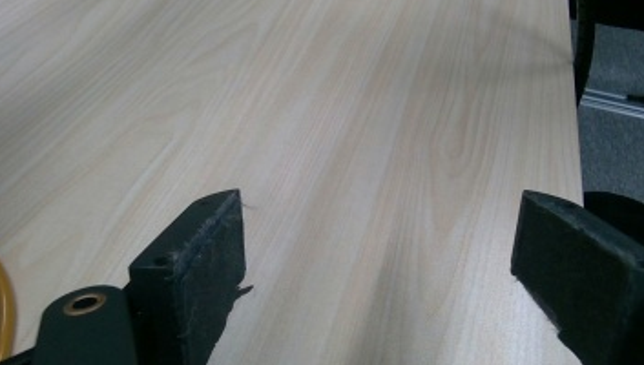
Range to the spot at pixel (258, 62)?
0.281 meters
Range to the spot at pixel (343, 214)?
0.202 meters
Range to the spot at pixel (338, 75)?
0.272 meters
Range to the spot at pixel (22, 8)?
0.330 meters
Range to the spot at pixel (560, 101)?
0.253 meters
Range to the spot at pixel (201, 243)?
0.078 meters
